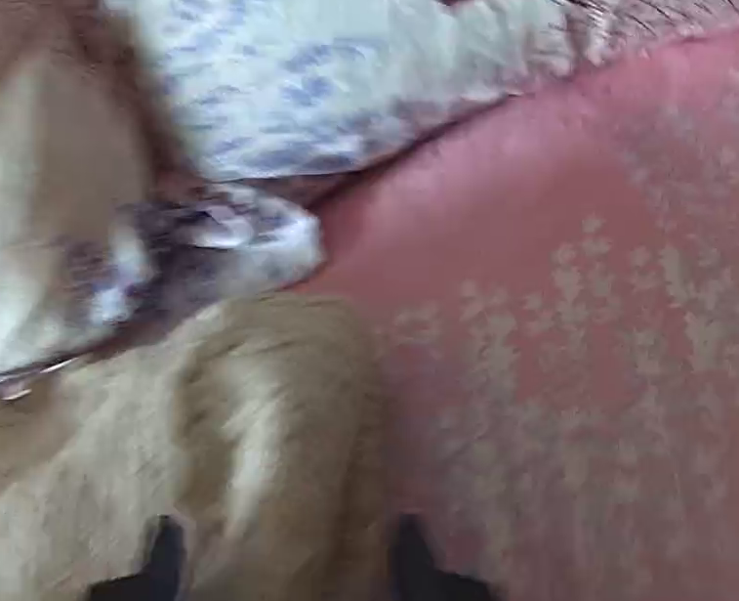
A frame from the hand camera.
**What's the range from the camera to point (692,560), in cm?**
Roughly 10.6 centimetres.

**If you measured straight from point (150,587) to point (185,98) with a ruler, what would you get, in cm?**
roughly 19.8 centimetres

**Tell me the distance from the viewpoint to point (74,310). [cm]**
Maybe 24.7 centimetres.

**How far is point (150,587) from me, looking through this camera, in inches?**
Somewhere near 3.3 inches.

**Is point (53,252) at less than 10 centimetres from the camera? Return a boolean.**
false

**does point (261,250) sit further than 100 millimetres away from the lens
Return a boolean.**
true

